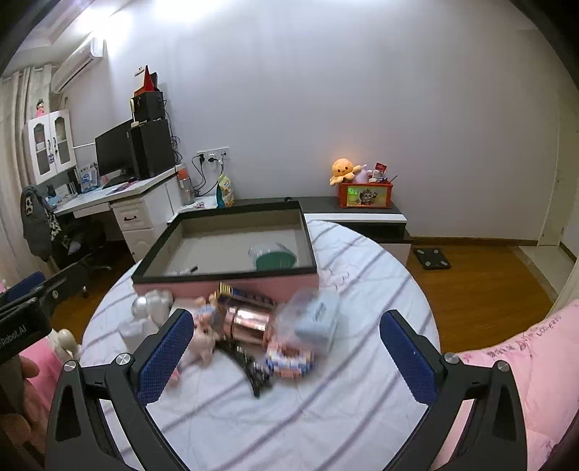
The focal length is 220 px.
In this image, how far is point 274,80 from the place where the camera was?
111.5cm

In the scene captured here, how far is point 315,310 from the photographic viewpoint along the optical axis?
0.23 metres

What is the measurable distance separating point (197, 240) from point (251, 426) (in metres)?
0.39

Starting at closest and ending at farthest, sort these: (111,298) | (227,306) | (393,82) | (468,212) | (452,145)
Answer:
(227,306), (111,298), (393,82), (452,145), (468,212)

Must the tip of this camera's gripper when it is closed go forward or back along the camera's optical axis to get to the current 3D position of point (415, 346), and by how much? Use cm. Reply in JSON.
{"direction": "back", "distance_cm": 5.8}

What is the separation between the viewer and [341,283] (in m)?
0.33

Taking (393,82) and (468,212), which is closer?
(393,82)

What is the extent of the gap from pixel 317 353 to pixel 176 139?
65.94 inches

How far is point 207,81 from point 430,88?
1525 mm

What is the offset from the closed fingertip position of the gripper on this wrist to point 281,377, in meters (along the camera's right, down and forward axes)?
(-0.005, 0.099, 0.079)

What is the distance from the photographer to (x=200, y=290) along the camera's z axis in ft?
0.94

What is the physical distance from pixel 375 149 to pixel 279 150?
649mm

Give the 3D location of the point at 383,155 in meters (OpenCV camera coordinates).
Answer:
(0.665, -0.632, 1.317)

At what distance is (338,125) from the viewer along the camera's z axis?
4.098 feet

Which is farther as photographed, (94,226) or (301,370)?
(94,226)

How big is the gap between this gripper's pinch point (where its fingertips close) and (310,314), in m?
0.10

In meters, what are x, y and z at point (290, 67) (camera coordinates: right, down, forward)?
(0.034, -1.133, 1.058)

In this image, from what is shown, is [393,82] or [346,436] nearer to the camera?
[346,436]

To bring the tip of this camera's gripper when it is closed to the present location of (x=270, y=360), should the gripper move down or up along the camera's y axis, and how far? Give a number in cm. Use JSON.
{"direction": "down", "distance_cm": 7.8}

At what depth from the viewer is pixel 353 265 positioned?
36.0 cm

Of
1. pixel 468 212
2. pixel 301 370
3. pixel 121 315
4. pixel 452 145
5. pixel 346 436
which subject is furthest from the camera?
pixel 468 212

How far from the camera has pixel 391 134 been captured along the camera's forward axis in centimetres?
122.9

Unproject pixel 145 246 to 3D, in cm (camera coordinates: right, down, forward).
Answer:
(-90.1, -1.6, 123.8)

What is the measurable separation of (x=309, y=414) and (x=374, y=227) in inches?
47.60

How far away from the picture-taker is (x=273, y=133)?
1.31 m

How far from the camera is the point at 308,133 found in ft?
4.26

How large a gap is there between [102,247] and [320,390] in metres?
2.10
